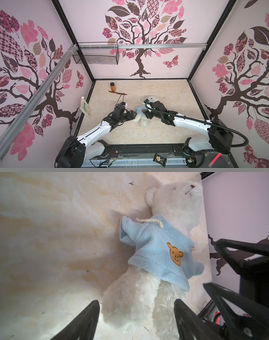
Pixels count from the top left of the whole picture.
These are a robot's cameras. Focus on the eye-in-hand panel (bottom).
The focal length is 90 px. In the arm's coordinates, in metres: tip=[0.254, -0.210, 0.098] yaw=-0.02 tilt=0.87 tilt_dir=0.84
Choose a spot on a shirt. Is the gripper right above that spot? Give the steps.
Shirt: at (148, 241)
Spot straight below the gripper: (103, 289)
Error right in the picture ≈ 0.043 m
Error up in the picture ≈ 0.073 m
Picture right, in the arm's axes = (cos(yaw), sin(yaw)) = (cos(-0.02), sin(-0.02)) = (1.000, -0.020)
Picture up, in the arm's axes = (-sin(yaw), cos(yaw)) = (0.020, 1.000)
Move = error right × picture right + error up × picture up = 0.043 × (1.000, -0.020) + 0.073 × (0.020, 1.000) = (0.044, 0.072) m
Goal = tip + move = (0.254, -0.210) + (0.044, 0.072) = (0.298, -0.138) m
Distance to move = √(0.044² + 0.072²) = 0.084 m
Lined up (within 0.02 m)? 0.084 ≥ 0.02, so no
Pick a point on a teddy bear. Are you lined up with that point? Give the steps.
Teddy bear: at (171, 205)
Spot straight below the gripper: (103, 289)
Error right in the picture ≈ 0.105 m
Error up in the picture ≈ 0.153 m
Picture right, in the arm's axes = (cos(yaw), sin(yaw)) = (cos(-0.02), sin(-0.02)) = (1.000, -0.020)
Picture up, in the arm's axes = (-sin(yaw), cos(yaw)) = (0.020, 1.000)
Move = error right × picture right + error up × picture up = 0.105 × (1.000, -0.020) + 0.153 × (0.020, 1.000) = (0.108, 0.151) m
Goal = tip + move = (0.254, -0.210) + (0.108, 0.151) = (0.362, -0.059) m
Distance to move = √(0.108² + 0.151²) = 0.186 m
Lined up (within 0.02 m)? 0.186 ≥ 0.02, so no
